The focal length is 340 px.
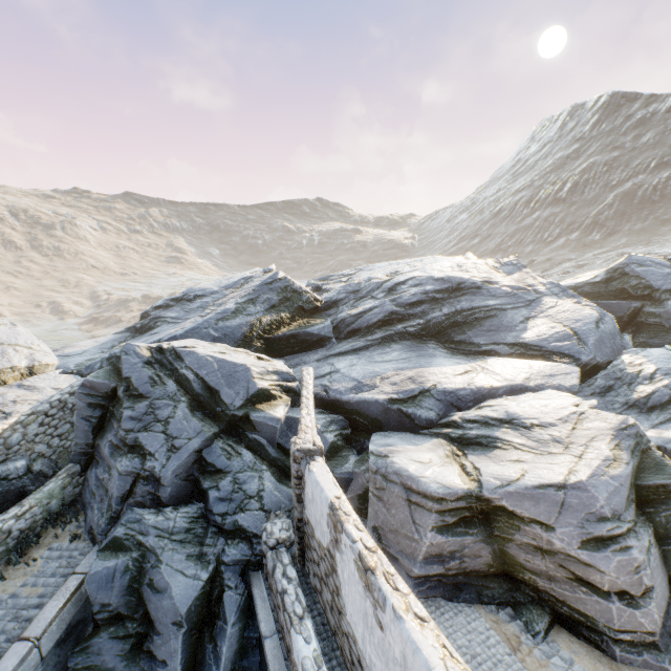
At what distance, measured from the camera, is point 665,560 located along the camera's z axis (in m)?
7.24

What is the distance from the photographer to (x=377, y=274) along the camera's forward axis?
21.6 metres

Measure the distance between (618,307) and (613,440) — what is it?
14624 mm

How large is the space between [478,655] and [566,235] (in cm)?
8630

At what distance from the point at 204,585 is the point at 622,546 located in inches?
341

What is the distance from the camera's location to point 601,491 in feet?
21.9

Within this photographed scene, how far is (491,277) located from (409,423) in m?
11.6

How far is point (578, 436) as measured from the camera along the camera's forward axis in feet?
26.7

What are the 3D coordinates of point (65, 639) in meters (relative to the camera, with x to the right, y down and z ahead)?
(-5.96, 6.70, 7.41)

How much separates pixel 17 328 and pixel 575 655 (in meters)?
23.5

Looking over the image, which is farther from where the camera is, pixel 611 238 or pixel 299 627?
pixel 611 238

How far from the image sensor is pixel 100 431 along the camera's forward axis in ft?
36.1

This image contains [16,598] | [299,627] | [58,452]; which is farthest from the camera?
[58,452]

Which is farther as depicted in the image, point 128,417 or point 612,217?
point 612,217

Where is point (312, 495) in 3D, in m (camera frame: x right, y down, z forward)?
(-0.47, 3.35, 7.04)

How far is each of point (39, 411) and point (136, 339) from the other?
24.6ft

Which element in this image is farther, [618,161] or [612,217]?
[618,161]

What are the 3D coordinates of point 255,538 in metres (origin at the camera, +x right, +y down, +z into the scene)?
(-2.00, 5.06, 8.38)

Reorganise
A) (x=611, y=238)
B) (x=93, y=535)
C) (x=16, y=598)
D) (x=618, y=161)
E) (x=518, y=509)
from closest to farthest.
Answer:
(x=518, y=509) → (x=16, y=598) → (x=93, y=535) → (x=611, y=238) → (x=618, y=161)

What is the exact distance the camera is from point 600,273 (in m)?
21.0

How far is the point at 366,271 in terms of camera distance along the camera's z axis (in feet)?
76.2

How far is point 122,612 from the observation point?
7652mm

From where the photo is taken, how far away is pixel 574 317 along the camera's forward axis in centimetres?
1524
